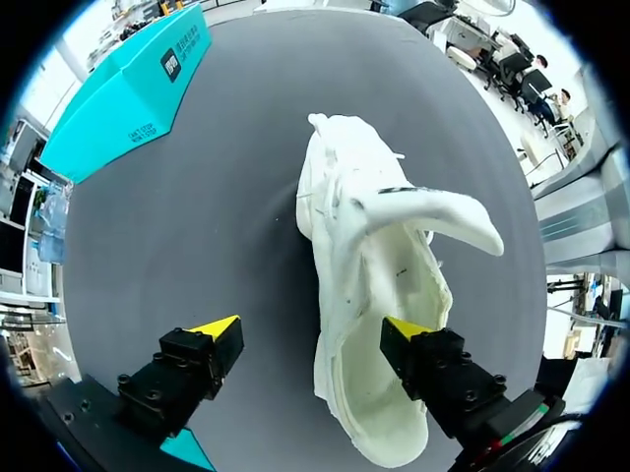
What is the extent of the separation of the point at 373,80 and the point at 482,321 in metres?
0.40

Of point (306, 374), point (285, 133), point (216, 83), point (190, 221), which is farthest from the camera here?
point (216, 83)

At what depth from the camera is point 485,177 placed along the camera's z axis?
23.1 centimetres

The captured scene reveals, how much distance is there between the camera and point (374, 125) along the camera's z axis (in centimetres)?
23.3

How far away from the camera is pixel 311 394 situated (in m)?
0.17

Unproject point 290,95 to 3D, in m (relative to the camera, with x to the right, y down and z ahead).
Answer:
(-0.031, -0.204, 0.239)

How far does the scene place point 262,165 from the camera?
21.5 centimetres

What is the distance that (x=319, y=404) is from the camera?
0.552 feet

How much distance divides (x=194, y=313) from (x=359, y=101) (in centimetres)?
33.7

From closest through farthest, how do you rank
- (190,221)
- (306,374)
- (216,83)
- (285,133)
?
(306,374) < (190,221) < (285,133) < (216,83)

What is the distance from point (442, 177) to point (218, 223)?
276 mm

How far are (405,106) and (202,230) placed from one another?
0.33 meters

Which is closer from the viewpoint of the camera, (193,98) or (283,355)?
(283,355)

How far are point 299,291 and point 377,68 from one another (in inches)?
15.36

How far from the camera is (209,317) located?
182 millimetres

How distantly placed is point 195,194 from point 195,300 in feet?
0.39

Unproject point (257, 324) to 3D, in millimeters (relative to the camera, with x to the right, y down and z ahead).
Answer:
(-53, 80, 184)

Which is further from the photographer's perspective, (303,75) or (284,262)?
(303,75)

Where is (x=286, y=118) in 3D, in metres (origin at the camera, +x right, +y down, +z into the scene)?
(-0.033, -0.156, 0.229)

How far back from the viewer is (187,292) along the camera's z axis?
18.5cm

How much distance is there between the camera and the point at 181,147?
0.716ft

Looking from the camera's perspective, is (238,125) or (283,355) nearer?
(283,355)

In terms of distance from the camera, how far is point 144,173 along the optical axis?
8.27 inches
